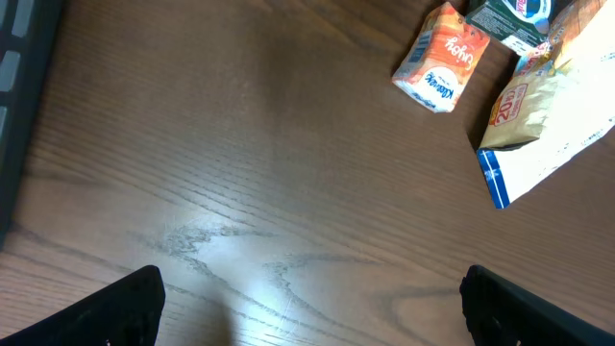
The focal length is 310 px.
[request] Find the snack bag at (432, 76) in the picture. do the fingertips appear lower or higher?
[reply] lower
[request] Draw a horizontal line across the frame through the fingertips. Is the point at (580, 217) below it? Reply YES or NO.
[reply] NO
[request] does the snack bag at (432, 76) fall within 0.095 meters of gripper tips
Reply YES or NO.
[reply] NO
